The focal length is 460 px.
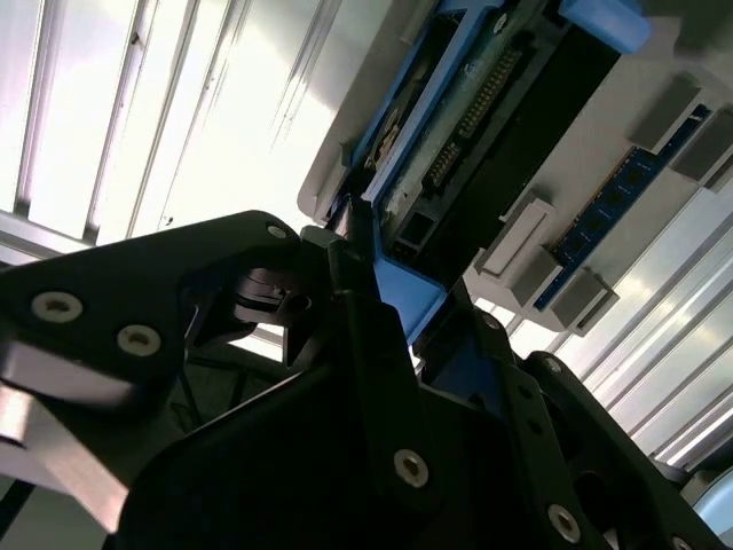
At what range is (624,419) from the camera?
37.5cm

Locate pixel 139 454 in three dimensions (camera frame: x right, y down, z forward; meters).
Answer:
(-0.031, 0.025, 0.061)

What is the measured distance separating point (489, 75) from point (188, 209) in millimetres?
217

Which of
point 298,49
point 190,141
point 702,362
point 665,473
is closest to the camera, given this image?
point 298,49

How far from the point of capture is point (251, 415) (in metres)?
0.07

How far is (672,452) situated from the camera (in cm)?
39.7

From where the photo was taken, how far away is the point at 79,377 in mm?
60

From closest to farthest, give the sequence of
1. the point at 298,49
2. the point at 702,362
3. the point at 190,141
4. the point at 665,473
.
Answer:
the point at 298,49 → the point at 190,141 → the point at 702,362 → the point at 665,473

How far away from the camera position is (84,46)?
232mm

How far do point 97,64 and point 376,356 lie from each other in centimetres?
24.4

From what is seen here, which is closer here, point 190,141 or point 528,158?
point 528,158

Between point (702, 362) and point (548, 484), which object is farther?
point (702, 362)

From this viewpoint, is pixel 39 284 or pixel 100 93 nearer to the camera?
pixel 39 284

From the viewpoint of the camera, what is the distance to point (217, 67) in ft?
0.78

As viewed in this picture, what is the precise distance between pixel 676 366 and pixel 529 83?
0.34 m

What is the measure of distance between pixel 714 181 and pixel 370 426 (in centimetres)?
27.2

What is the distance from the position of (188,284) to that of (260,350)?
0.821 feet

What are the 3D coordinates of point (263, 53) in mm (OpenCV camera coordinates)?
(-52, -115, 236)

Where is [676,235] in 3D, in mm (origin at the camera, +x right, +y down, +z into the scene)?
(204, -24, 294)

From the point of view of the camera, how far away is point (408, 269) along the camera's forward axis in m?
0.12

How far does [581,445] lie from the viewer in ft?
0.33

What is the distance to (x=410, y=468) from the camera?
6.5cm

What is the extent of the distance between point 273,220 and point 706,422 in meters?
0.43
